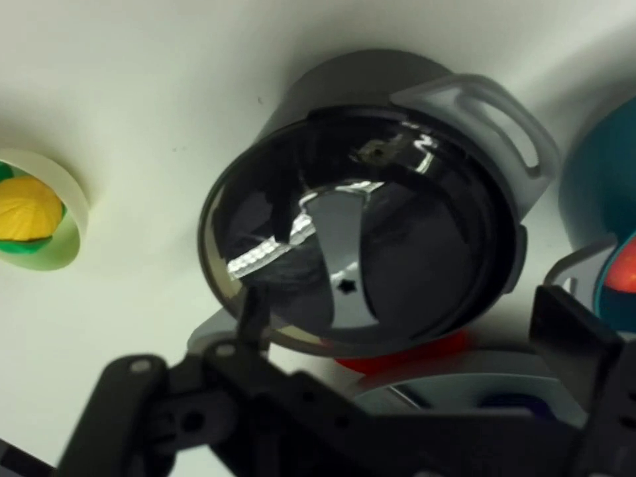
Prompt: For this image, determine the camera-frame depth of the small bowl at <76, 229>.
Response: Roughly 10.9in from the viewpoint.

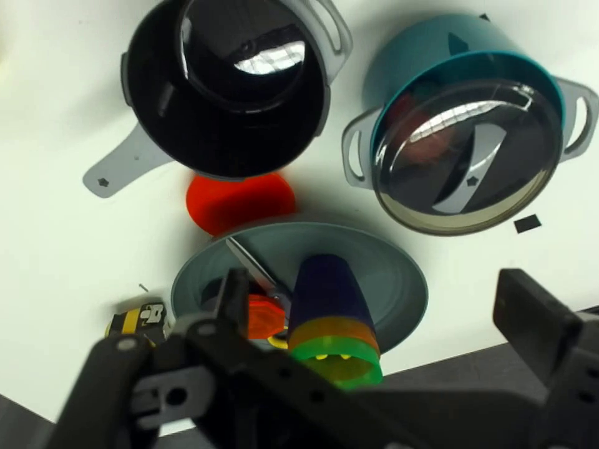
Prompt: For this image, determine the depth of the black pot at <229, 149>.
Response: Roughly 12.0in from the viewpoint.

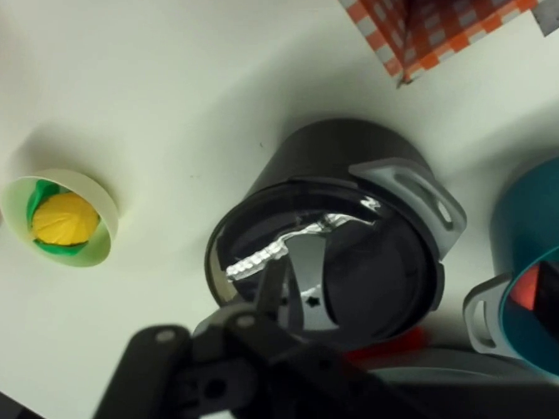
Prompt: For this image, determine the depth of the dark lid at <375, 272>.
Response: Roughly 8.6in from the viewpoint.

